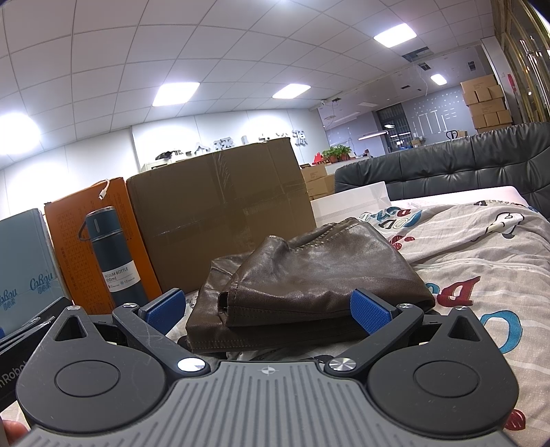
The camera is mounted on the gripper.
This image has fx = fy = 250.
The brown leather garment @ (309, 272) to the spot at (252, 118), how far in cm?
Close to 510.7 centimeters.
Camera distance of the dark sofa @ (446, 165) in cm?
Looks like 124.3 centimeters.
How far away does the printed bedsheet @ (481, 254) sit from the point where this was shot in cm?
It's about 21.5 centimeters away.
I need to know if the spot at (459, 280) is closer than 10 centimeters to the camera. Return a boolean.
False
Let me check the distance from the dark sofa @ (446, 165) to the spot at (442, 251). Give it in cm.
Estimated: 136.3 centimeters.
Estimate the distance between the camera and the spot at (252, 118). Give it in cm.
The depth is 483.0 centimeters.
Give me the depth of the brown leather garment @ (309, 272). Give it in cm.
Somewhere near 26.9 centimeters.
